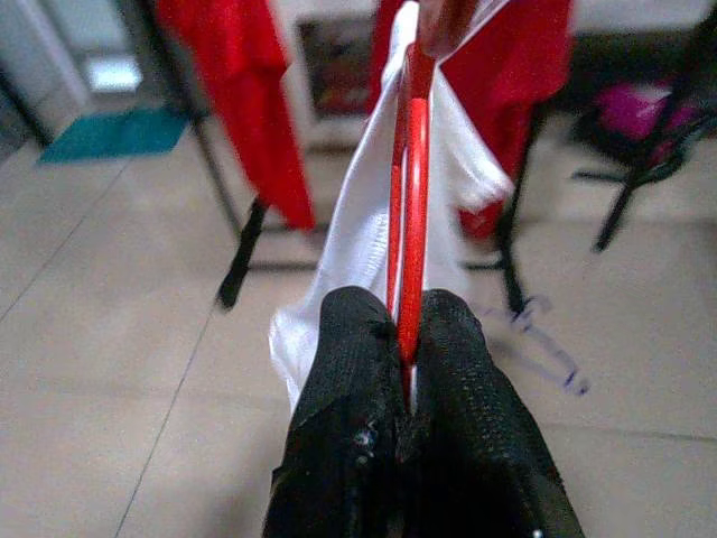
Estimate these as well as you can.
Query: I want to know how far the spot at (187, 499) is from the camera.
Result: approx. 83.2 cm
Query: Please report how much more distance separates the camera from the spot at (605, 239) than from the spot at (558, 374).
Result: approx. 16.1 cm
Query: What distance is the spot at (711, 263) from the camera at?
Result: approx. 100.1 cm
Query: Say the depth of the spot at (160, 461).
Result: approx. 88.2 cm
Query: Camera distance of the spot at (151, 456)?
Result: approx. 89.1 cm
